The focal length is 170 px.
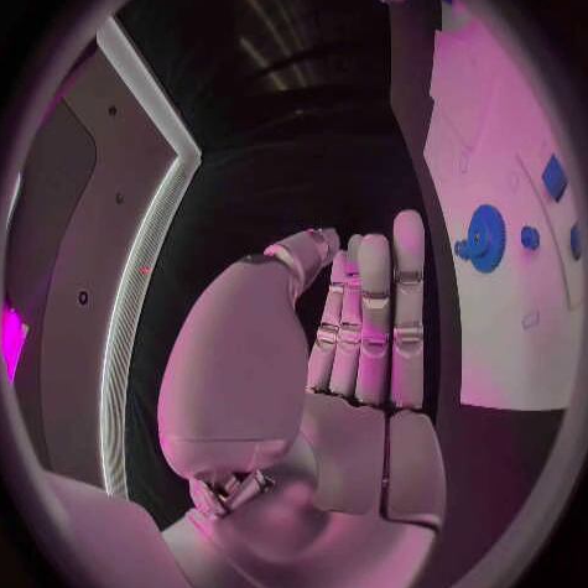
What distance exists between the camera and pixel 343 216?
0.645 m

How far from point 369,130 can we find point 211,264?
1061 mm

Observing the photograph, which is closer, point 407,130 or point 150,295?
point 407,130

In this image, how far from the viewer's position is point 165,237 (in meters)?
1.124

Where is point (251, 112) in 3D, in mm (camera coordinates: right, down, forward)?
(-317, -1088, 961)

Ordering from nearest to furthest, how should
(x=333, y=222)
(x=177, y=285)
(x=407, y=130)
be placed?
(x=407, y=130) < (x=333, y=222) < (x=177, y=285)

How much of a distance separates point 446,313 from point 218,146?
1.761 metres

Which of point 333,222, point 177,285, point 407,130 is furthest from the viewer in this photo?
point 177,285

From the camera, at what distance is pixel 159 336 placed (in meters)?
0.875

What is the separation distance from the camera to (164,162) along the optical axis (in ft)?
3.401

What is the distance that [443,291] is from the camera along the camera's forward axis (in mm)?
240

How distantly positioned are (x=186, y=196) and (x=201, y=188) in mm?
196

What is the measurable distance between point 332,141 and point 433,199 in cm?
74.0

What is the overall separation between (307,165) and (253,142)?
1.816 ft

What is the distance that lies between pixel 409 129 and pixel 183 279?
1.191 meters

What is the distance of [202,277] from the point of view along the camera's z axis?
84.2 centimetres

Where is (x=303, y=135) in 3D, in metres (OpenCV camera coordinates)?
(0.059, -0.787, 0.874)

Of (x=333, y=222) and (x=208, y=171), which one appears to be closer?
(x=333, y=222)

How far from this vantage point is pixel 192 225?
1.003 metres

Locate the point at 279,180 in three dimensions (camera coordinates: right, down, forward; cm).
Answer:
(-8.1, -49.1, 83.2)

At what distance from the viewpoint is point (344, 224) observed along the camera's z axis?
63.5cm

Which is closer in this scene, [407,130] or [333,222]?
[407,130]

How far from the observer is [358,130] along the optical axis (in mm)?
742
